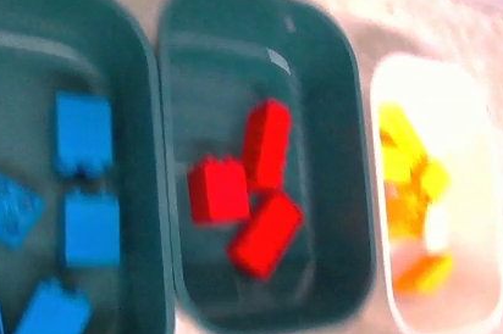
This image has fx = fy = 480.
width (the smooth blue brick near (84,122)) - 3.2 centimetres
length (the smooth blue brick near (84,122)) - 4.9 centimetres
depth reading for the smooth blue brick near (84,122) - 29.3 centimetres
